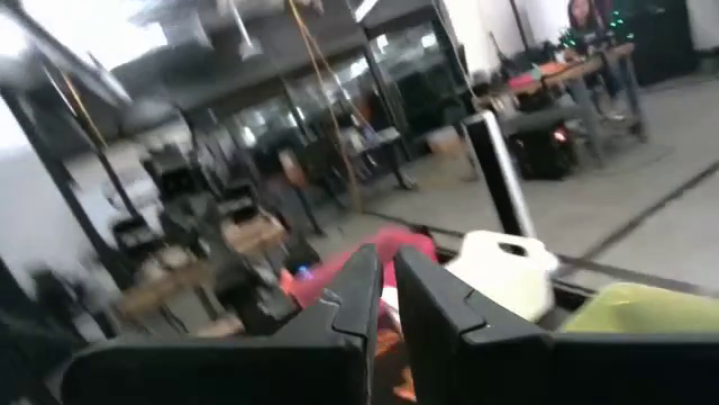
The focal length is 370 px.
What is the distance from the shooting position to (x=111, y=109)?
120.45 inches

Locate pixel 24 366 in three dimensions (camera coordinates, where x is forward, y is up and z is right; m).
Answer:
(0.661, -0.304, -0.610)

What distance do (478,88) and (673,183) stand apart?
2.193 metres

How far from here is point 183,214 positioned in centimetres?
47.1

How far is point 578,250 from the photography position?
196.7cm

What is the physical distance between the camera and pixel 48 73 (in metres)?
2.716

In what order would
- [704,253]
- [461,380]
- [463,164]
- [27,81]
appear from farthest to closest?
[463,164], [27,81], [704,253], [461,380]

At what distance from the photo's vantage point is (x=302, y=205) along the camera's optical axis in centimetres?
399.1

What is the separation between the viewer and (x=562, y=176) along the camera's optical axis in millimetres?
2994

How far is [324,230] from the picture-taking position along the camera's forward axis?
4253mm

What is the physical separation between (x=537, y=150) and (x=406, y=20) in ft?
6.526

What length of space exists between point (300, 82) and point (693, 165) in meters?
3.288

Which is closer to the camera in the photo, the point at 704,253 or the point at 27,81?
the point at 704,253

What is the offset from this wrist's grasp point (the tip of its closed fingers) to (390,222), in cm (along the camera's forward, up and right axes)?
(353.1, -20.3, 31.0)

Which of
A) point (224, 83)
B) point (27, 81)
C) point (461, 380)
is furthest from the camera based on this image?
point (224, 83)

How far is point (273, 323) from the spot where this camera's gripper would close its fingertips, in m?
0.640

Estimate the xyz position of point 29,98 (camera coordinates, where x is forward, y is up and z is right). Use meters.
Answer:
(2.664, 0.746, -2.423)

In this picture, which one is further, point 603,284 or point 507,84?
point 507,84

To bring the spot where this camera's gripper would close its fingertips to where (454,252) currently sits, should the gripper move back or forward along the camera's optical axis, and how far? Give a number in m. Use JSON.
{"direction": "forward", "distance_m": 0.553}

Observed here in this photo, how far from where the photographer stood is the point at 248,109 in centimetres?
373.0

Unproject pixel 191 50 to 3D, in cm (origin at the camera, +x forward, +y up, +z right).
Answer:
(351.3, 145.0, -161.5)

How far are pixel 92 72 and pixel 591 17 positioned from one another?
4.345m

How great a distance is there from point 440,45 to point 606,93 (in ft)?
5.567

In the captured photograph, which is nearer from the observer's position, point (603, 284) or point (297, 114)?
point (603, 284)

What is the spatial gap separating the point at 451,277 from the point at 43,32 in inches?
133.35

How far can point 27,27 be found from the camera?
236.1cm

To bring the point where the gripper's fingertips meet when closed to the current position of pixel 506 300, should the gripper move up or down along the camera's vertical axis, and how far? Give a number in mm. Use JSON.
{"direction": "down", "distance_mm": 102}
